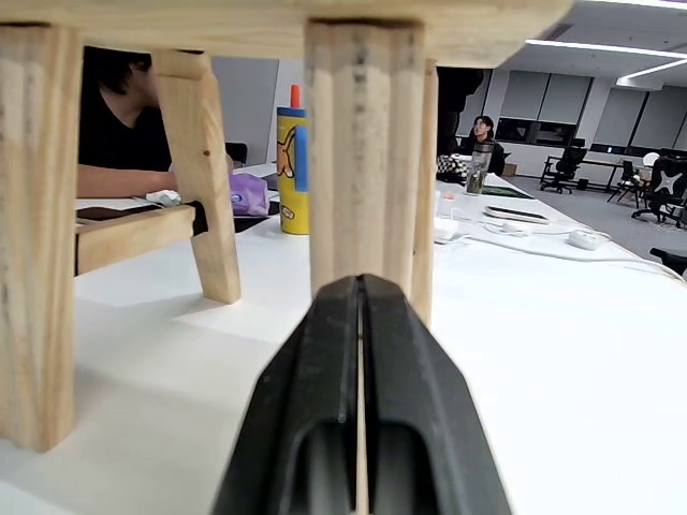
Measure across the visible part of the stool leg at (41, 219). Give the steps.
Actual span ≈ 19.7 cm
Endpoints: (41, 27), (41, 451)
Span in the image = 451 - 27 = 424 px
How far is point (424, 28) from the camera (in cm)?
10.6
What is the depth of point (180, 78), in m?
0.24
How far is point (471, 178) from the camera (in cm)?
122.2
